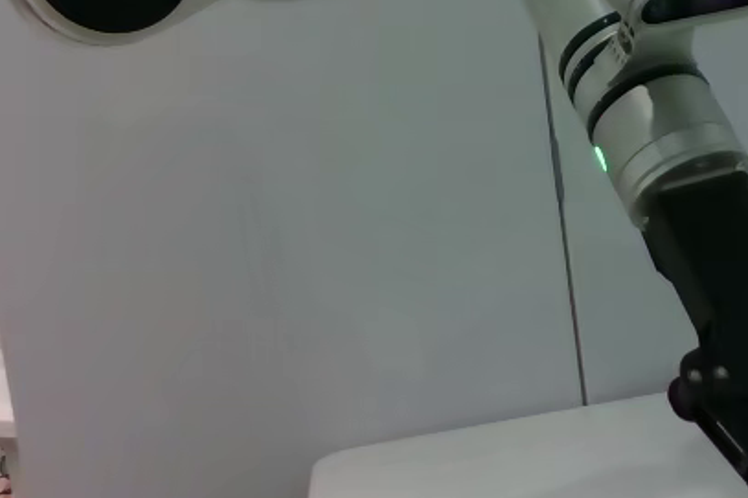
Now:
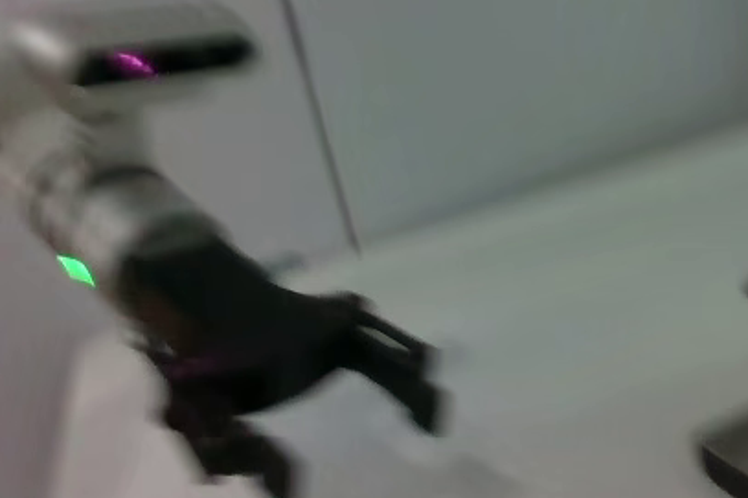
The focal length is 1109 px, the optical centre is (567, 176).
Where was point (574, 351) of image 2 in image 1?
out of view
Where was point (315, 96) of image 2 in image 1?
[564, 246]
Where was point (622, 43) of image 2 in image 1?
out of view
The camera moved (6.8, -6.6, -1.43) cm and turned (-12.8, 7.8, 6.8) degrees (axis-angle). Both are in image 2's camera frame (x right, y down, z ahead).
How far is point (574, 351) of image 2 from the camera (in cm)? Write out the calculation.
In image 1: out of view, so can't triangulate
Depth by eye ≈ 59.8 cm
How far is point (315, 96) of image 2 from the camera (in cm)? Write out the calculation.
In image 1: (564, 246)
Lens distortion: small
Corrected for the turn = (564, 246) rotated by (12.8, -7.8, -6.8) degrees = (404, 5)
Shift in y = 5 − 96 = -91 px
Pixels from centre = 5 − 176 = -171 px
Depth = (focal length × move down − pixels from centre × move ahead) ÷ shift = (1109 × (-6.6) − (-171) × (-1.43)) ÷ (-91) = (-7319.4 − 244.53) ÷ (-91) = -7563.93 ÷ (-91) = 83.1 cm
